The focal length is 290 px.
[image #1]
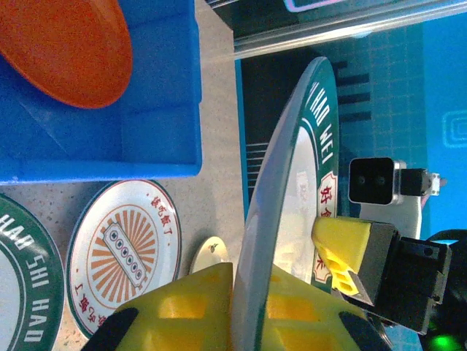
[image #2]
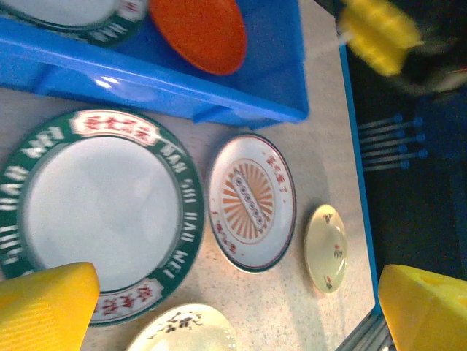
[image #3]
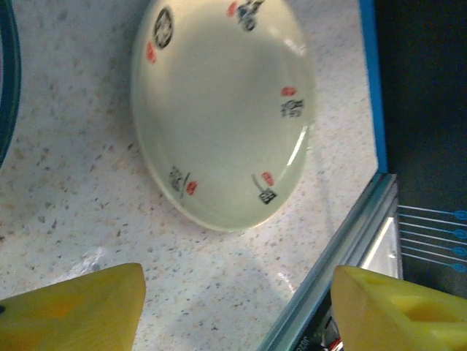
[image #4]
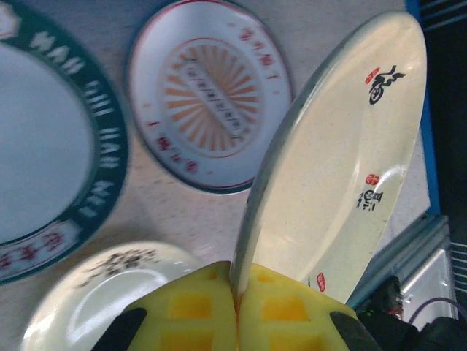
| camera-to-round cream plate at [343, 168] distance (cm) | 14.6 |
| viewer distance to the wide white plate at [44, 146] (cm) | 19.9 |
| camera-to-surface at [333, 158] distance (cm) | 13.4 |
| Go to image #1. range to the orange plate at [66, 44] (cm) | 25.1 |
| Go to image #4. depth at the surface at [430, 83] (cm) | 52.8 |
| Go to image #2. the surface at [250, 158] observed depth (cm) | 38.9 |
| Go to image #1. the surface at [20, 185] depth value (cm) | 22.1 |
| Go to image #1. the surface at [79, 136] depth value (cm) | 26.7 |
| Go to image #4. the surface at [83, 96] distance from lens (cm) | 20.6 |
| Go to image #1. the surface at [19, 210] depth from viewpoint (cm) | 20.3 |
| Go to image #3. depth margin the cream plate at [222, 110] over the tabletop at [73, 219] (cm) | 5.5 |
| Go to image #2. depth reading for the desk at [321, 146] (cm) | 56.0 |
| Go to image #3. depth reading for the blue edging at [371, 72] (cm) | 36.0 |
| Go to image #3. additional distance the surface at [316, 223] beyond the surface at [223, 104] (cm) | 10.2 |
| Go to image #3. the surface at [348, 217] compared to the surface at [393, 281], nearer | surface at [393, 281] |
